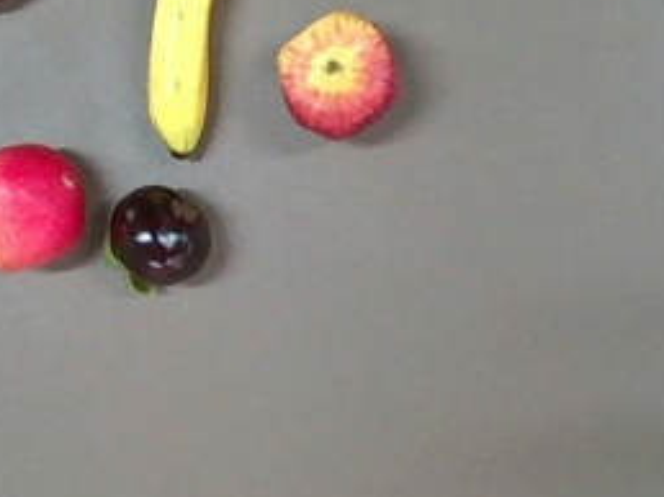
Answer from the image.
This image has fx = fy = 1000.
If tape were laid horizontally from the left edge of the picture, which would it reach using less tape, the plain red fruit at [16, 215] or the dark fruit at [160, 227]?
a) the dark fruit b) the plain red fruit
b

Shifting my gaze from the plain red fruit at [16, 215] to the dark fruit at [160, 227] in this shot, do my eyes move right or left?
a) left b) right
b

